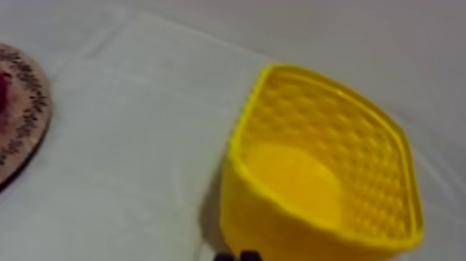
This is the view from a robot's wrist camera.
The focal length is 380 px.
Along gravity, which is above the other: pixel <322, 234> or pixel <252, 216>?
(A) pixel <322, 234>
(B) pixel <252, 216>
A
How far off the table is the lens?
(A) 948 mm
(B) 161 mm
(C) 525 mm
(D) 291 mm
D
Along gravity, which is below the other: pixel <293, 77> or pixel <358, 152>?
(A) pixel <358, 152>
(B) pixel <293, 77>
A
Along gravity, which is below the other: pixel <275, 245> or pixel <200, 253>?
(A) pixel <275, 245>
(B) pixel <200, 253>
B
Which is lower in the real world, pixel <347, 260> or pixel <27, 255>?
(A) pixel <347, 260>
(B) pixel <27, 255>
B
